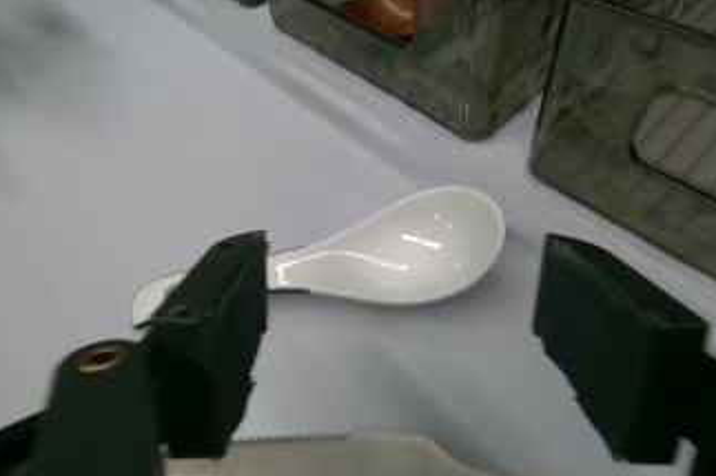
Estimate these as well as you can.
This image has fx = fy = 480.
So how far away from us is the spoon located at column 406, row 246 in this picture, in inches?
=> Depth: 6.6 inches.
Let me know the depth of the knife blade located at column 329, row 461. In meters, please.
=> The knife blade located at column 329, row 461 sits about 0.140 meters away.
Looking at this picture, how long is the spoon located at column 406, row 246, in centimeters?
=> It measures roughly 6.6 centimeters.
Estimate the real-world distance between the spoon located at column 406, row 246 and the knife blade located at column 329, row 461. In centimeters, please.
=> They're about 7.2 centimeters apart.
